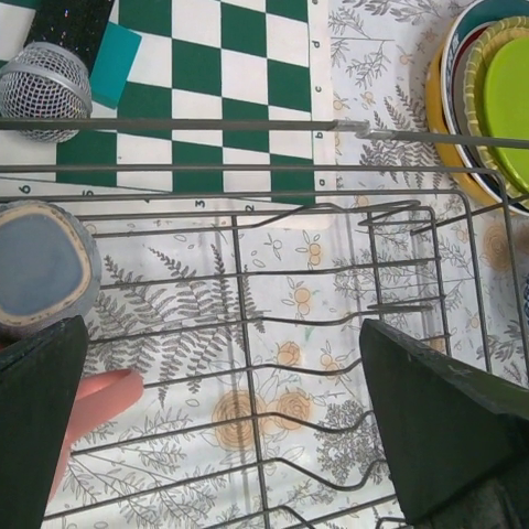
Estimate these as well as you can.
(1) Which direction, left or right, should a viewer glance to move from the small blue-grey cup at (27, 258) over to the large pink mug at (108, 390) in this picture?
a) left
b) right
Solution: b
(2) If a robot asked for the rightmost of the small blue-grey cup at (27, 258) and the large pink mug at (108, 390) picked the small blue-grey cup at (27, 258), did it make a mistake?
a) yes
b) no
Solution: a
